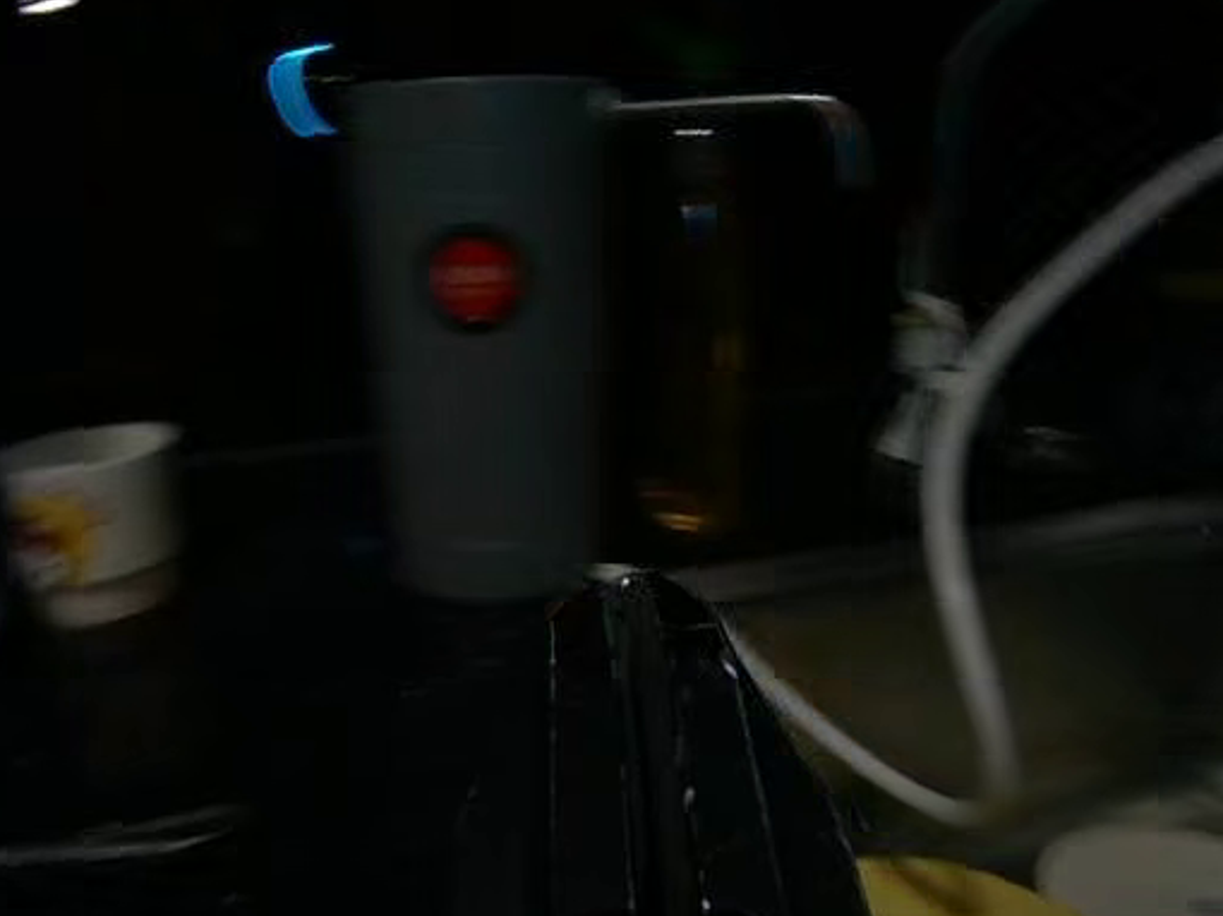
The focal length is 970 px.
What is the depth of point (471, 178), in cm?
40.8
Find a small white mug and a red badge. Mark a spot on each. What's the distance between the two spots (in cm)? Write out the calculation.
Small white mug: pixel (89, 492), depth ≈ 43.4 cm
Red badge: pixel (473, 269), depth ≈ 41.9 cm
Gap in the image plane ≈ 19.9 cm
Depth gap = 43.4 − 41.9 = 1.5 cm
Straight-line distance = √(gap in the image plane² + depth gap²) = √(19.9² + 1.5²) = 20.0 cm
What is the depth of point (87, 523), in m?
0.44
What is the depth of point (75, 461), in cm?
47.3
